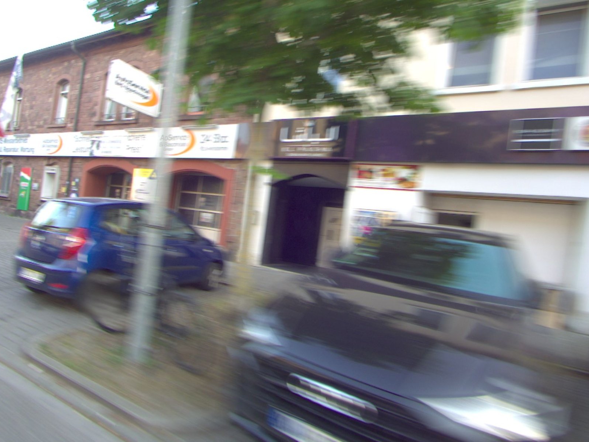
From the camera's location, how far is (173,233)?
263 inches

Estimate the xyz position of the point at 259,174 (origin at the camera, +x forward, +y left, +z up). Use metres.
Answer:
(4.45, 0.43, 0.55)

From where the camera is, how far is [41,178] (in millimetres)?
16560

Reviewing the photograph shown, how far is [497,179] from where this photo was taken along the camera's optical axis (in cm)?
758

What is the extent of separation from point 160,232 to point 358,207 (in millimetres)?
6209

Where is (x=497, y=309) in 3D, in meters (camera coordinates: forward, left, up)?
(2.58, -1.41, -0.60)

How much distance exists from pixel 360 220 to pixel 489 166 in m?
2.81

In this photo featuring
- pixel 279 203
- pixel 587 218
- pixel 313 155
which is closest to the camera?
pixel 587 218

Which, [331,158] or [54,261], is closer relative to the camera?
[54,261]

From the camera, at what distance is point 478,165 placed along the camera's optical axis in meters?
7.77

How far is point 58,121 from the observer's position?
16.8 m

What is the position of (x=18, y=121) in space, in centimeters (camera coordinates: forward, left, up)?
(1814, 1411, 490)

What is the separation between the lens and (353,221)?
8.71m

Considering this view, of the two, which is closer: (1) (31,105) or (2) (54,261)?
(2) (54,261)

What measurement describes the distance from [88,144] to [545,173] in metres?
15.3

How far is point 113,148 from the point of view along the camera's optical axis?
45.0 feet

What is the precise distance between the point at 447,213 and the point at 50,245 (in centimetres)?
802

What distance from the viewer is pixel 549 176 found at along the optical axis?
7172 mm

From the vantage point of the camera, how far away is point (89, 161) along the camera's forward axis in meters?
14.8

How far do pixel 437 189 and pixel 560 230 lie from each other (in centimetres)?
249

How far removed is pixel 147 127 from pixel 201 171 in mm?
3320

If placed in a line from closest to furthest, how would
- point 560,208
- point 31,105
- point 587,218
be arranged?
1. point 587,218
2. point 560,208
3. point 31,105

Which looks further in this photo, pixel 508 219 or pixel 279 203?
pixel 279 203
